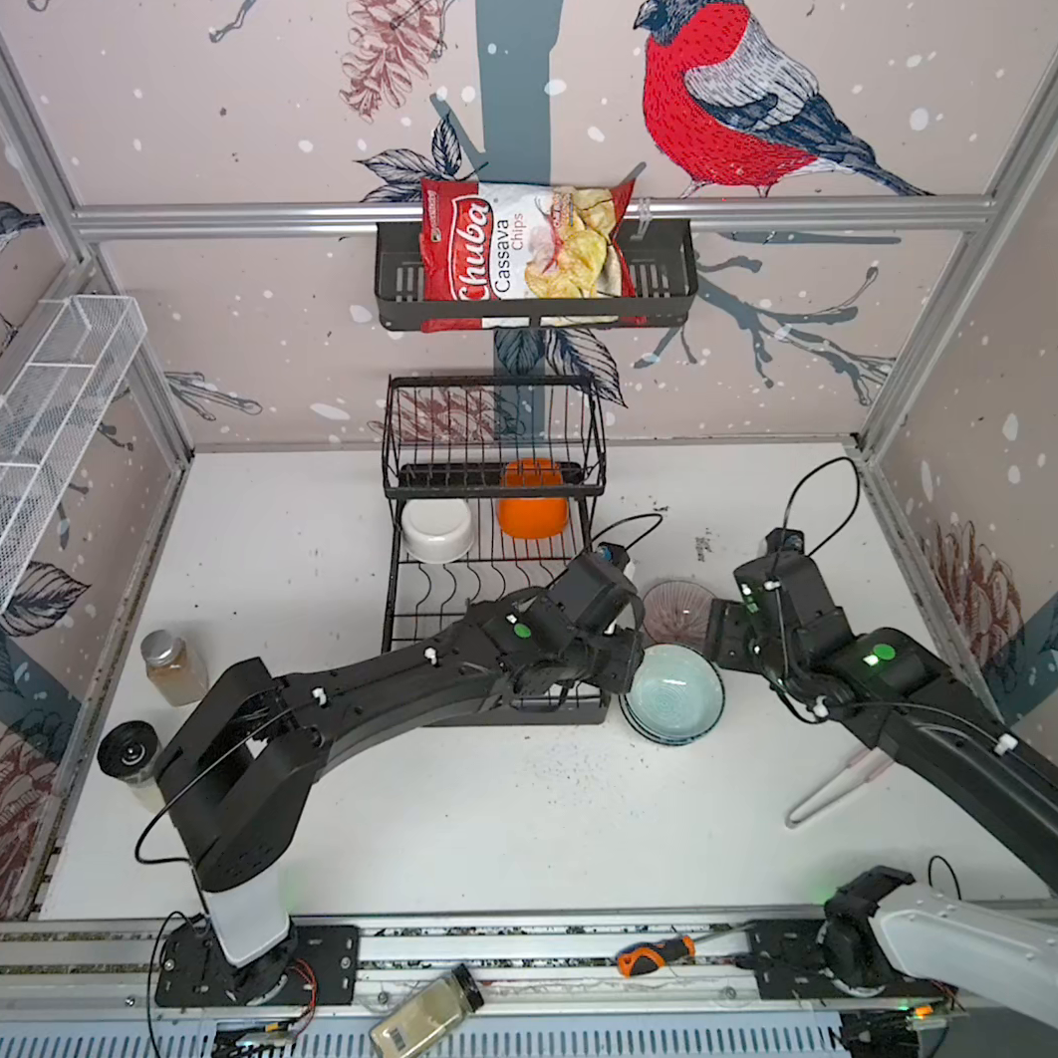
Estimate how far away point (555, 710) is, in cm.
70.4
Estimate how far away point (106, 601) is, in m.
1.087
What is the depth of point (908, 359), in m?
1.129
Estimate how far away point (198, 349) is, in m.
1.125
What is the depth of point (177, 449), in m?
1.245
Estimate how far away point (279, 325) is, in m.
1.099
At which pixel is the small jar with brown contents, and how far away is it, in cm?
(174, 668), 87.8 cm
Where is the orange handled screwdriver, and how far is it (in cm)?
(647, 957), 73.4 cm
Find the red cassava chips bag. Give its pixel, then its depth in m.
(495, 256), 0.884 m
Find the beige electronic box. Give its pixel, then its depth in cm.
(404, 1033), 67.6 cm
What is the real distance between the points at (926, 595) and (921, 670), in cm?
64.1
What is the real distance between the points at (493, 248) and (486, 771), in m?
0.636
